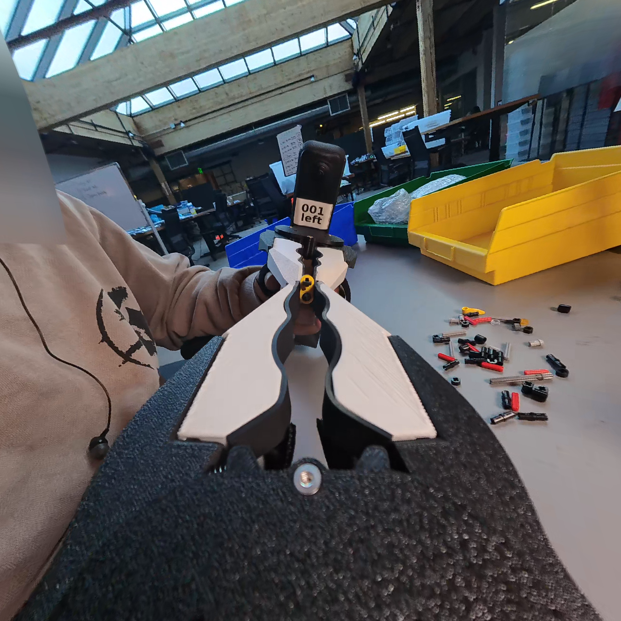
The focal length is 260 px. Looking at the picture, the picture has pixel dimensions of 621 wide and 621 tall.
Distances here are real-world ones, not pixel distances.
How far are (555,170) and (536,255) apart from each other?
29.5 centimetres

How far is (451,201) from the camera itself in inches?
18.80

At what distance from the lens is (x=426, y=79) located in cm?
441.1

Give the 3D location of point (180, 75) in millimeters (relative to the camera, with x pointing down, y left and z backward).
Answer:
(-3881, 2150, -4303)

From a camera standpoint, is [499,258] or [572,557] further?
[499,258]

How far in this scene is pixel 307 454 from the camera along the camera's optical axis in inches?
8.29

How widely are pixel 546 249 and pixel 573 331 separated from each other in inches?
5.34

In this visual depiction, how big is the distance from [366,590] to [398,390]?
44mm

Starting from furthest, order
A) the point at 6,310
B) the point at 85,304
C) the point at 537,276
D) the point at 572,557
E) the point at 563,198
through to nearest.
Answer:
the point at 537,276, the point at 563,198, the point at 85,304, the point at 6,310, the point at 572,557

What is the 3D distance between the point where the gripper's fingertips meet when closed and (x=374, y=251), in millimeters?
496

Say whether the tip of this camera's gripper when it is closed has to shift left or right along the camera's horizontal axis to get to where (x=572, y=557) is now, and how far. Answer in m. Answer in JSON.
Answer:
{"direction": "right", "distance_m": 0.126}

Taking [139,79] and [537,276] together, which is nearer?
[537,276]

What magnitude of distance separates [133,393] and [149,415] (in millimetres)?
233

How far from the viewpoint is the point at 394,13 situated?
476.0 cm

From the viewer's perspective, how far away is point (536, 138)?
4.473m

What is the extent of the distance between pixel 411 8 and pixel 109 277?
7478 mm

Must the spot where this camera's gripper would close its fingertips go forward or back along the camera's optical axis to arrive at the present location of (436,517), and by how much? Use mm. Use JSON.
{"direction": "back", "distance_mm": 106}

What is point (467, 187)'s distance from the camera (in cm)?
47.2

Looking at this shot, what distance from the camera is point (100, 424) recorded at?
21.9cm

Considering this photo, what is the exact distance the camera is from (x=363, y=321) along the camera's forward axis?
103 millimetres

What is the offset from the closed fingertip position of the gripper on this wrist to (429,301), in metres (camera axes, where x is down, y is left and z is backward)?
(0.002, -0.163, -0.205)

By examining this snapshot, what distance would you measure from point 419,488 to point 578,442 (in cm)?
19.5

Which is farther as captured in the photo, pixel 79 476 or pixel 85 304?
pixel 85 304

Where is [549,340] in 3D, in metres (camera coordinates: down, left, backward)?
(0.028, -0.222, -0.241)

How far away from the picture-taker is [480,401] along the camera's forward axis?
0.685ft

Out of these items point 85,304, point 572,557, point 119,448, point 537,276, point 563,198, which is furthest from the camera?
point 537,276

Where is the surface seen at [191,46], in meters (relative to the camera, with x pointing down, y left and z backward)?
(-4.206, 1.890, -4.155)
